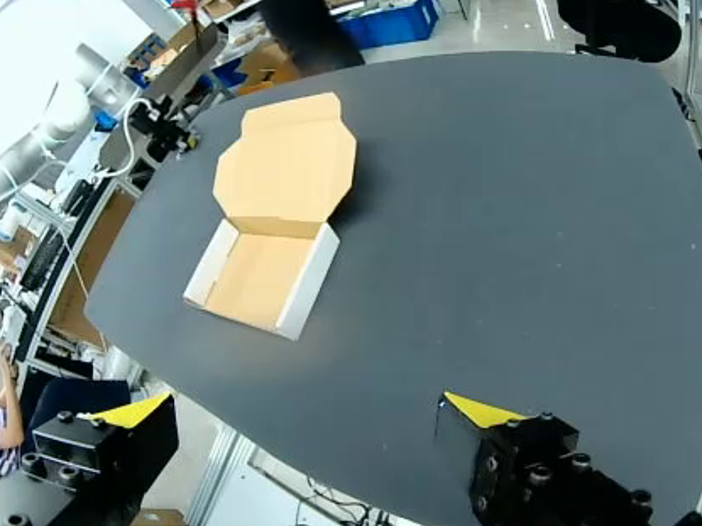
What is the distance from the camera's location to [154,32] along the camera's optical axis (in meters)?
2.679

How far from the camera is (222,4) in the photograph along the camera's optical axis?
248.8 centimetres

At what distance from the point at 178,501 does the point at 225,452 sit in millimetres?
401

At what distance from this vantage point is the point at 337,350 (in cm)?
37.8

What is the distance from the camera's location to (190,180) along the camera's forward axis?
744mm

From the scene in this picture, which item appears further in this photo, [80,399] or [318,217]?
[80,399]

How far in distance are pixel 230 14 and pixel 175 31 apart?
0.745 metres

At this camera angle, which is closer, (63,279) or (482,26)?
(63,279)

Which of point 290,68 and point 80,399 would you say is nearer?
point 80,399

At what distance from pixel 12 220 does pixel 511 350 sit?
77.05 inches

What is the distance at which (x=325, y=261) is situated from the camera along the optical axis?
43.3 cm

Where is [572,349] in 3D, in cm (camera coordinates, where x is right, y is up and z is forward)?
(20.6, -7.5, 27.5)

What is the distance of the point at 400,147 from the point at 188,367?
44.1 cm

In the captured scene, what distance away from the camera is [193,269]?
0.564 metres

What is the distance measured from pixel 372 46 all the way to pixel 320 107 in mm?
2275

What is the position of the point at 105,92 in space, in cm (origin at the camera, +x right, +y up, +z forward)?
(-54.9, 40.7, 60.7)

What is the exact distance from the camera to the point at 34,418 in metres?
0.959

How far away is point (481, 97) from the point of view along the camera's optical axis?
1.574 ft

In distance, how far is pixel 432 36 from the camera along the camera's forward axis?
2.034 m

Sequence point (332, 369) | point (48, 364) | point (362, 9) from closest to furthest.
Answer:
1. point (332, 369)
2. point (48, 364)
3. point (362, 9)

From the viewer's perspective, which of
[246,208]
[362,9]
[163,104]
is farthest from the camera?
[362,9]

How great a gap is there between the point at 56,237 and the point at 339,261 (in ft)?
4.610

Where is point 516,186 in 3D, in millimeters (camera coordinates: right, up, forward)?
(197, 90, 382)
